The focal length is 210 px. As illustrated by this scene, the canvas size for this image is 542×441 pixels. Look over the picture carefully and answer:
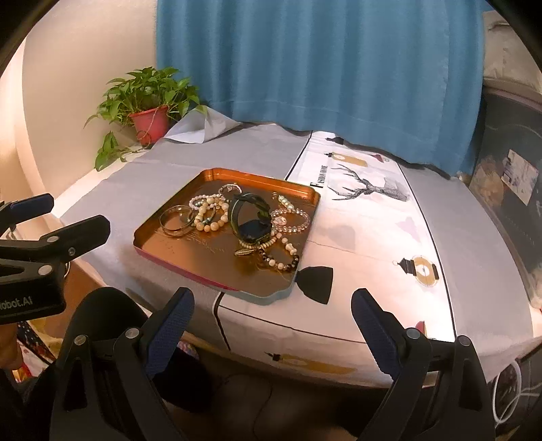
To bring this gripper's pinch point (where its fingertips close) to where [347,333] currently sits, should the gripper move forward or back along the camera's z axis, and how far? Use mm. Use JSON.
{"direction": "forward", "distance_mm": 71}

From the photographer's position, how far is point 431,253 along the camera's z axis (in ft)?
0.95

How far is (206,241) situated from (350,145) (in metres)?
0.62

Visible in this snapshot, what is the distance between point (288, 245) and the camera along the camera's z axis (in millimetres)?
286

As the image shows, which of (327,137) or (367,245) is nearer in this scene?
(367,245)

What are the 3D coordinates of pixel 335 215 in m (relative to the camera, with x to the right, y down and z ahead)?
(0.112, -0.025, 0.356)

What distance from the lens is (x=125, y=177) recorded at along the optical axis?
45.6 cm

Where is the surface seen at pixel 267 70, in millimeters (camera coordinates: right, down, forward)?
(-16, -573, 592)

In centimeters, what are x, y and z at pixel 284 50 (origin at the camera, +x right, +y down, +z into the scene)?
(4.5, -61.9, 52.5)

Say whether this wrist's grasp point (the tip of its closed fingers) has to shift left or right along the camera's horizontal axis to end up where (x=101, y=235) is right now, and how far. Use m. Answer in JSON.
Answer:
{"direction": "left", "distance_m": 0.108}

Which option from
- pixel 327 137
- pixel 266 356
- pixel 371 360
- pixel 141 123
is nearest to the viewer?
pixel 371 360

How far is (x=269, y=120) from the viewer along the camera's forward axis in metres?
0.73

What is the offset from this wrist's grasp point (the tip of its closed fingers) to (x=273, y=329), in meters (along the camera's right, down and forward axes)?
(0.001, 0.073, 0.081)

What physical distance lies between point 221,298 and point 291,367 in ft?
0.54

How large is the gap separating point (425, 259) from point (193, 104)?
0.78 m

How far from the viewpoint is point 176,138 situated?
0.62 metres

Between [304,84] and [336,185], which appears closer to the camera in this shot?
[336,185]

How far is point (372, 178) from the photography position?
1.584 feet

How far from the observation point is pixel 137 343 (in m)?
0.06

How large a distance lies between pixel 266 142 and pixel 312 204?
35.1 centimetres

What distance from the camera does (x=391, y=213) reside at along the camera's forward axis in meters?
0.37

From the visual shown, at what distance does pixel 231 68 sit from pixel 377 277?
804 mm

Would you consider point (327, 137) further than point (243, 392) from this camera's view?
Yes

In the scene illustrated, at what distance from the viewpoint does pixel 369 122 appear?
0.56m

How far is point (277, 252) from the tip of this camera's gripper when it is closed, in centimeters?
15.5

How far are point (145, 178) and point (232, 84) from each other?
1.593 feet

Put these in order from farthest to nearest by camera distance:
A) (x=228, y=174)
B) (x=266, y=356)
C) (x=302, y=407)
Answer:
(x=302, y=407)
(x=228, y=174)
(x=266, y=356)
